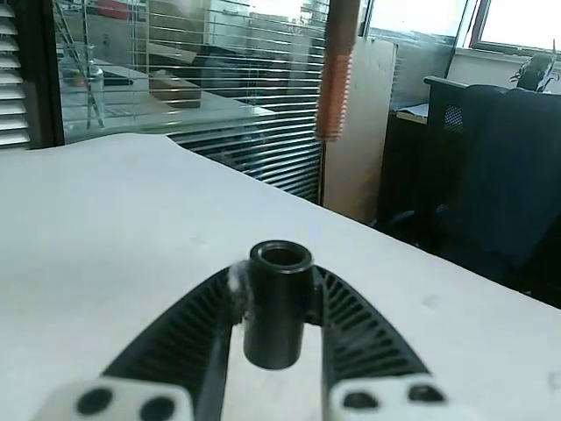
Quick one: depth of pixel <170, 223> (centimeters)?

It's roughly 46.1 centimeters from the lens.

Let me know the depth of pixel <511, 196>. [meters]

About 0.482 meters.

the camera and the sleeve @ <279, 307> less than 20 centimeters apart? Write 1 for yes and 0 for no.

1

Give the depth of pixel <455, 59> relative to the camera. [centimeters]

Its depth is about 245.9 centimeters.

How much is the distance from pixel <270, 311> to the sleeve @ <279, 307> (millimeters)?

I get 3 millimeters.

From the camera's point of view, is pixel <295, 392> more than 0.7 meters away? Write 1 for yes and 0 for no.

0

